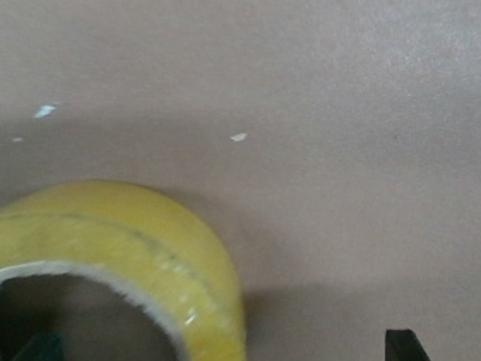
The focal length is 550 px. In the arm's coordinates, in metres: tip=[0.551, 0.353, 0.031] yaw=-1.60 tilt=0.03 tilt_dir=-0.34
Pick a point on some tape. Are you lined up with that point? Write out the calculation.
Tape: pixel (189, 268)
Where the gripper would land: (225, 341)
Error right in the image: about -0.008 m
Error up in the image: about 0.028 m
Image right, in the arm's axes = (cos(yaw), sin(yaw)) = (cos(-1.60), sin(-1.60)) = (-0.029, -1.000)
Image up, in the arm's axes = (-sin(yaw), cos(yaw)) = (1.000, -0.029)
Move = error right * image right + error up * image up = -0.008 * (-0.029, -1.000) + 0.028 * (1.000, -0.029) = (0.028, 0.007) m
Target = tip + move = (0.551, 0.353) + (0.028, 0.007) = (0.579, 0.360) m
Length of the move = sqrt(0.028^2 + 0.007^2) = 0.029 m
Lined up (within 0.02 m)? 0.029 >= 0.02, so no
